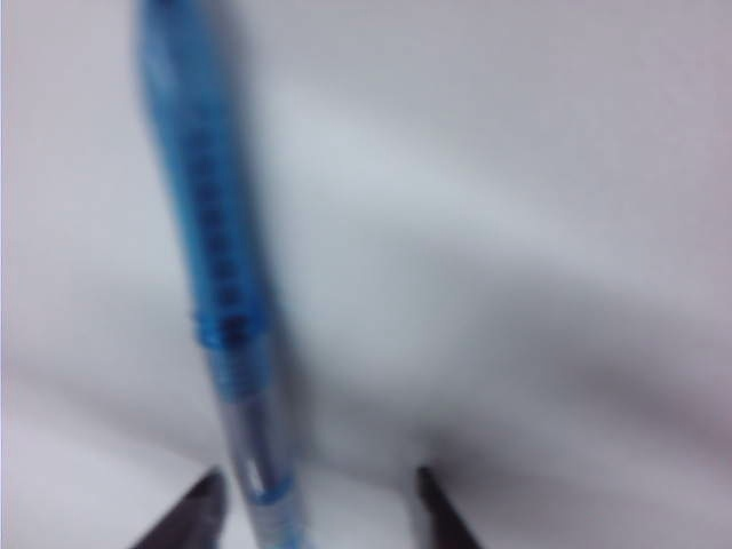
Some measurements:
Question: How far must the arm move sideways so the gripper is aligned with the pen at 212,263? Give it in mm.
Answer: Left 15mm.

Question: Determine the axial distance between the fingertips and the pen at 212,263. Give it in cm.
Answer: 0.5cm.

